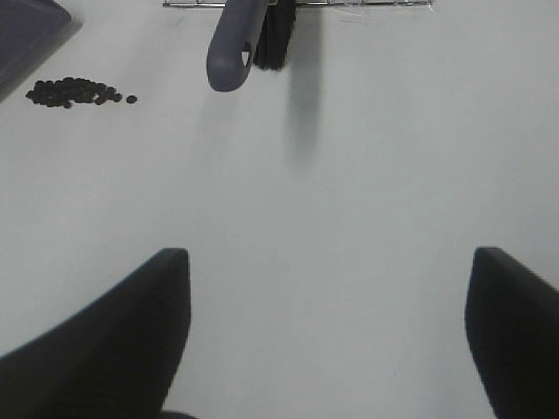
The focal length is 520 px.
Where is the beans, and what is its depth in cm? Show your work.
Location: (77, 92)
Opposite edges: (26, 92), (119, 92)
Apparent size = 119 - 26 = 93 px
Real size: about 9.3 cm
Distance from the camera = focal length * real size / apparent size = 520 * 9.3 / 93 = 52.0 cm
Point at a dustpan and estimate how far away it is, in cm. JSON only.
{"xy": [18, 25], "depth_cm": 57.7}
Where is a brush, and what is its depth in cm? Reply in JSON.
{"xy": [249, 11], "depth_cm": 38.2}
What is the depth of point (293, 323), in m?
0.397
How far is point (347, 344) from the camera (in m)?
0.387
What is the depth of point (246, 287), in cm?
41.3
